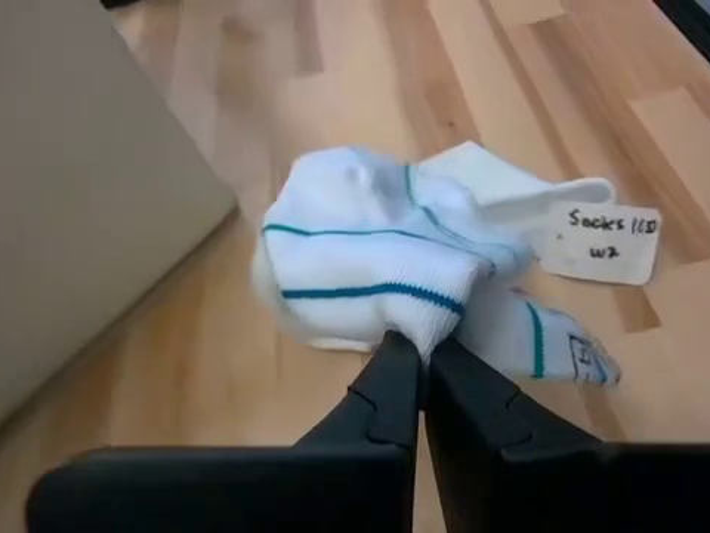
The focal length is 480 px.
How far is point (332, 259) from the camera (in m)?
0.121
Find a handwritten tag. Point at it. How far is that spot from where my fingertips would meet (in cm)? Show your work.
Where the fingertips would meet: at (420, 355), depth: about 11.0 cm
Handwritten tag: at (602, 236), depth: about 21.7 cm
Ahead = object depth - fingertip depth = 21.7 - 11.0 = 10.7 cm
Right of the fingertips: about 9.3 cm
Down from the fingertips: about -3.5 cm
Total distance = sqrt(ahead^2 + right^2 + down^2) = sqrt(10.7^2 + 9.3^2 + (-3.5)^2) = 14.6 cm
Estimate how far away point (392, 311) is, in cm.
10.6
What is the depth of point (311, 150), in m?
0.316
